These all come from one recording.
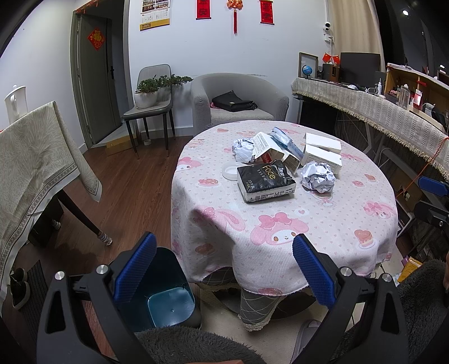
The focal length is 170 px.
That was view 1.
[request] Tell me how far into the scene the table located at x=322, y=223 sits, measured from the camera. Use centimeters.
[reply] roughly 19.0 cm
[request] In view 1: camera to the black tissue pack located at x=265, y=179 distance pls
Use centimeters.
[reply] roughly 21.9 cm
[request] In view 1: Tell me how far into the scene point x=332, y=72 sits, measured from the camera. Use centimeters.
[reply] roughly 122.2 cm
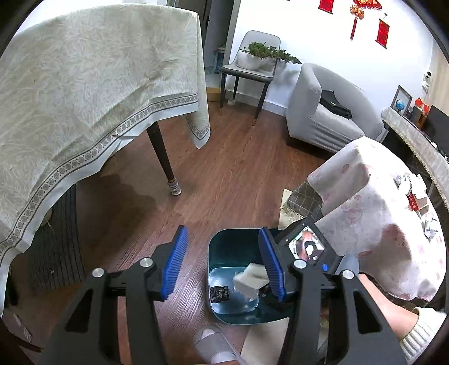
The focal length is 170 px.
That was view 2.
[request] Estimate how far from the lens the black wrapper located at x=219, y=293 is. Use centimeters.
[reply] roughly 49.6 cm
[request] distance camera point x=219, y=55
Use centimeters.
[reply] roughly 264.3 cm
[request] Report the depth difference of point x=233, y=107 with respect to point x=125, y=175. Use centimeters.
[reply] roughly 75.9 cm
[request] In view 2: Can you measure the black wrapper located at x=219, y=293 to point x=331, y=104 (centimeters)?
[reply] roughly 138.1 cm
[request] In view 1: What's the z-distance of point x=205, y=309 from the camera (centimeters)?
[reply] roughly 50.9 cm
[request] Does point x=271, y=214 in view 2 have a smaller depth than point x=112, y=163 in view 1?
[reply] yes
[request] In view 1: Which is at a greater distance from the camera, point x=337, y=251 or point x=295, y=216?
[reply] point x=295, y=216
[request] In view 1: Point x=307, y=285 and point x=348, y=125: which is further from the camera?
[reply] point x=348, y=125
